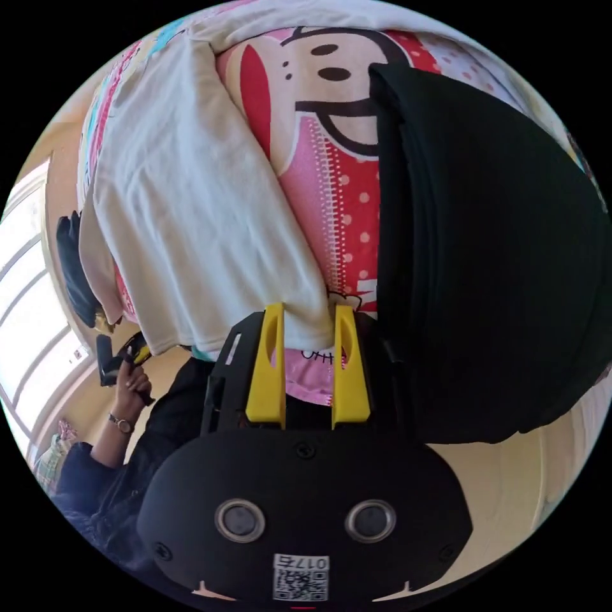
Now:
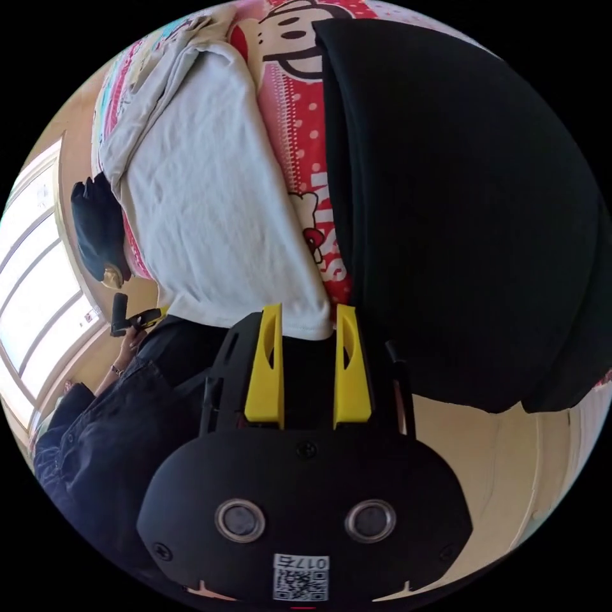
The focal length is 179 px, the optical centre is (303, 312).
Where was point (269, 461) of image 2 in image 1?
on the gripper
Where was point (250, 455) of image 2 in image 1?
on the gripper
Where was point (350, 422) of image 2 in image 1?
on the gripper
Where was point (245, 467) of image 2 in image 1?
on the gripper
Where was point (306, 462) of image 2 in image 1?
on the gripper
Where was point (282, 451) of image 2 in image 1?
on the gripper
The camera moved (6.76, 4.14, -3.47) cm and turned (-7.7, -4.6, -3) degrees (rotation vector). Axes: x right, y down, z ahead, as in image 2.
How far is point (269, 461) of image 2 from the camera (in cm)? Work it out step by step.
In image 1: it moves with the camera, so can't triangulate
Depth ≈ 4.1 cm
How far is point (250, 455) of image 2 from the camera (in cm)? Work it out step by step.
In image 1: it moves with the camera, so can't triangulate
Depth ≈ 4.2 cm
